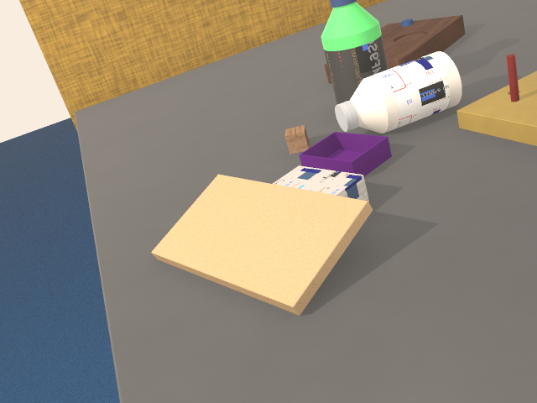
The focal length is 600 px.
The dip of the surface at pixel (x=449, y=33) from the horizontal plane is 90 deg.
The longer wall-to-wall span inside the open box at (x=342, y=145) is 6.6 cm.
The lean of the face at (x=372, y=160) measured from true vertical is 0 deg.
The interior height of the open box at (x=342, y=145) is 2.0 cm.
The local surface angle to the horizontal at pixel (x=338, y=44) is 90 deg.
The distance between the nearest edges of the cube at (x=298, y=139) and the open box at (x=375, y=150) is 3.8 cm.
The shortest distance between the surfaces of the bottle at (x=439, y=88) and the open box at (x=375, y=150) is 0.7 cm.
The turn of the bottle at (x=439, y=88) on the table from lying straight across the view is 17 deg.
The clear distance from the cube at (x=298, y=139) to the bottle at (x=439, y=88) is 3.8 cm.
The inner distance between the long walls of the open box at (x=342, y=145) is 5.3 cm.
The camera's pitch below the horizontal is 25 deg.
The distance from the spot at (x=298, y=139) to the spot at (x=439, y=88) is 15.7 cm.
